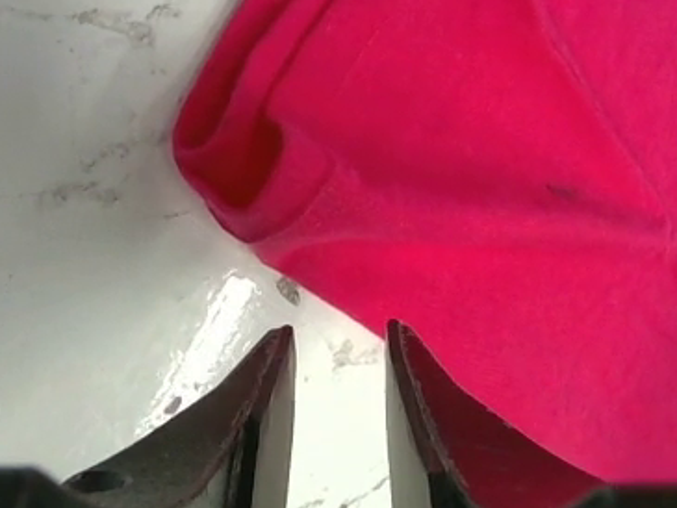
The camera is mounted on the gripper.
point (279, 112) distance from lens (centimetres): 16.7
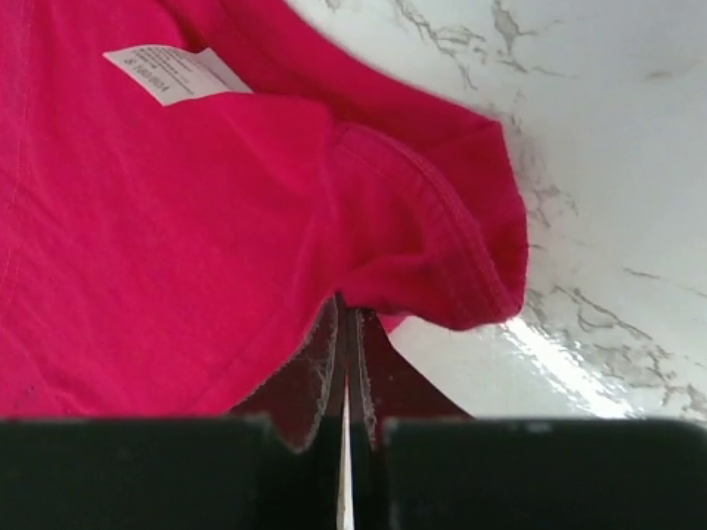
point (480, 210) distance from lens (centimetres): 15.6
